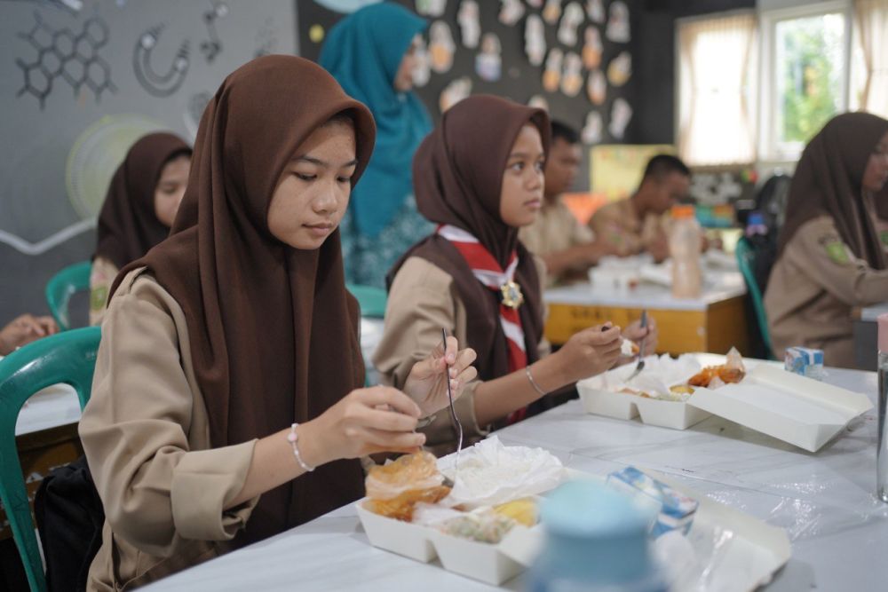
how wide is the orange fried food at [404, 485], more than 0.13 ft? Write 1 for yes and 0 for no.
1
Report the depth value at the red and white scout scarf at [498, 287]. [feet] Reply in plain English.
The distance between the lens and the red and white scout scarf at [498, 287] is 6.5 ft.
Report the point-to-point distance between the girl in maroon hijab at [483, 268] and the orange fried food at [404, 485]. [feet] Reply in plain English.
The estimated distance from the orange fried food at [404, 485] to the girl in maroon hijab at [483, 268] is 2.4 ft.
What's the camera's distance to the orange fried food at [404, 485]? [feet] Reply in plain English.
In this image, the depth of the orange fried food at [404, 485] is roughly 4.2 ft.
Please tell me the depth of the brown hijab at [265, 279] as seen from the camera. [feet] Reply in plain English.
The distance from the camera to the brown hijab at [265, 279] is 5.0 ft.
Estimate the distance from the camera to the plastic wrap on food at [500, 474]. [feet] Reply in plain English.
By my estimate, the plastic wrap on food at [500, 474] is 4.4 ft from the camera.
